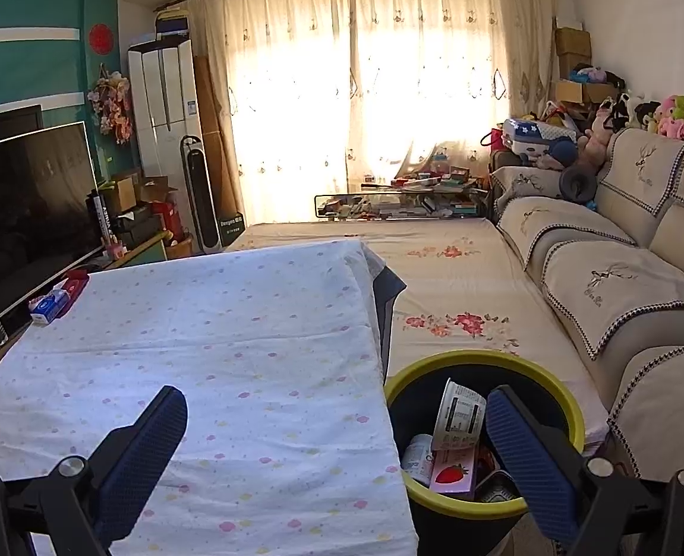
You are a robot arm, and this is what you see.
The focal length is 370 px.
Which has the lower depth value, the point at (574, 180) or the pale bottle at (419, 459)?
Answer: the pale bottle at (419, 459)
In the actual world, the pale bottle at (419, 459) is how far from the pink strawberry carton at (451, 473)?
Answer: approx. 4.6 cm
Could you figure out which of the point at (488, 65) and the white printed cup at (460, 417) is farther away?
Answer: the point at (488, 65)
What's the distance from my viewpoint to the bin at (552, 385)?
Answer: approx. 36.4 cm
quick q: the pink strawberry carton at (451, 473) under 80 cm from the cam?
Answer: yep
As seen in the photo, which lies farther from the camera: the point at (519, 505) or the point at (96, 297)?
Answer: the point at (96, 297)
